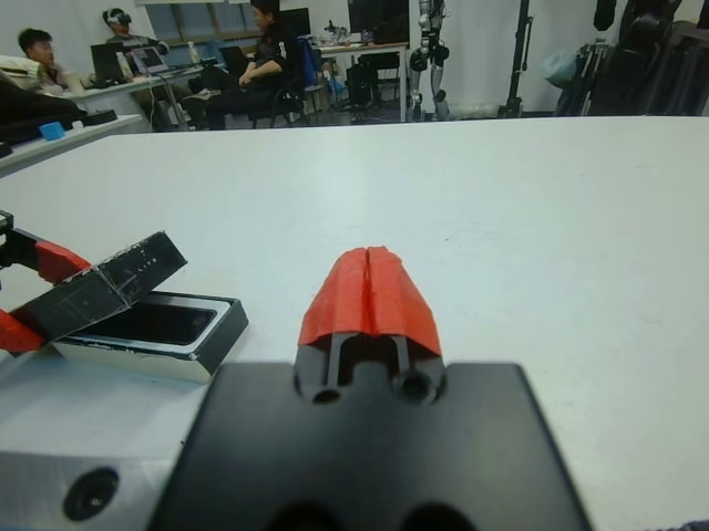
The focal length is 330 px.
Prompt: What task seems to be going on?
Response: Opening or closing a phone box

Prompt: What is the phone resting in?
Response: An open box

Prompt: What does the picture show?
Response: A closed red-tipped gripper points across a white table while another red-tipped gripper at the left holds a black lid over a phone box, with people and desks in the background.

Prompt: Is the spot at (506, 210) nearer than 60 centimeters to the camera or not? Yes or no?
Response: yes

Prompt: I'm trying to tell which is farther from the camera, the lid @ (105, 291) or the spot at (171, 90).
Response: spot at (171, 90)

Prompt: Estimate the camera's range to the spot at (429, 52). Give it in cm.
Response: 228.8

